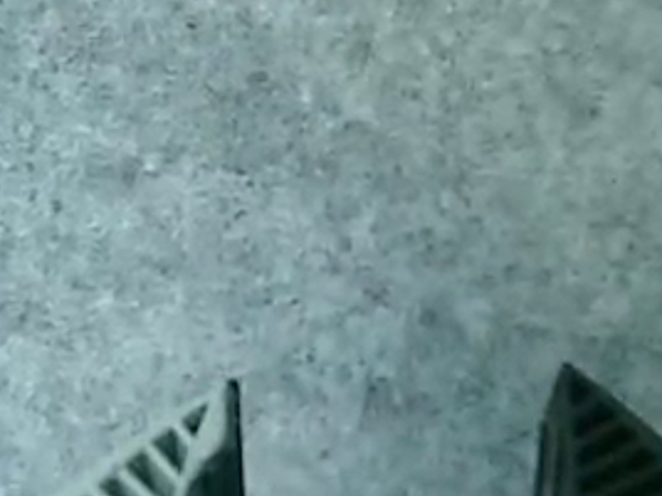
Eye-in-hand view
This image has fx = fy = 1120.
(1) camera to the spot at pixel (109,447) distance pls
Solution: approx. 5.7 in
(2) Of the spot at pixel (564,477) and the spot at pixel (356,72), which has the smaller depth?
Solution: the spot at pixel (564,477)
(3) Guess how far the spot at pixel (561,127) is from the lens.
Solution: approx. 5.4 in
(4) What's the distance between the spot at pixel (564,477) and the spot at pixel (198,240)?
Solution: approx. 2.2 in
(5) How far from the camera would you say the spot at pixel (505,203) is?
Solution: approx. 5.4 in
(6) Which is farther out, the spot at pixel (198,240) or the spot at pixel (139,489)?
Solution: the spot at pixel (198,240)
